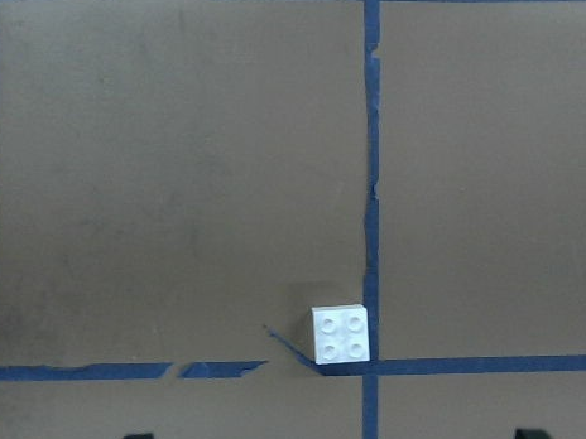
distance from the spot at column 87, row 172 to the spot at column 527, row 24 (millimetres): 291
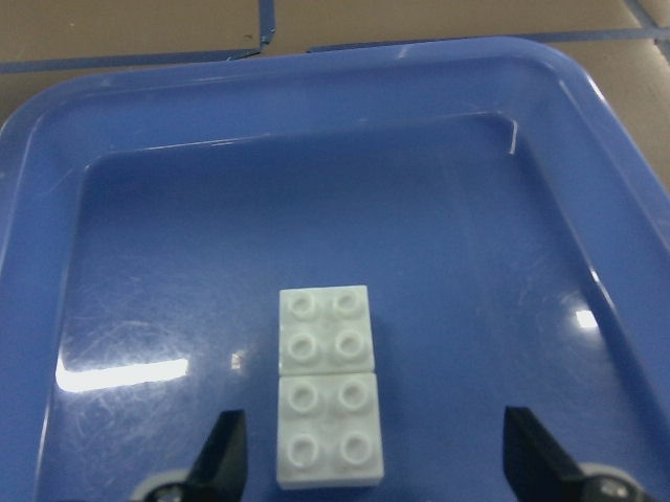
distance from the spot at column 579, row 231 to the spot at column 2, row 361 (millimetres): 230
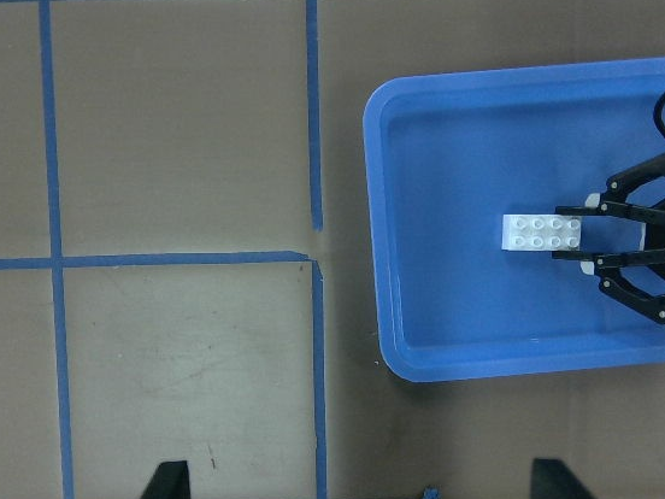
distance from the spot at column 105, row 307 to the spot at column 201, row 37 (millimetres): 263
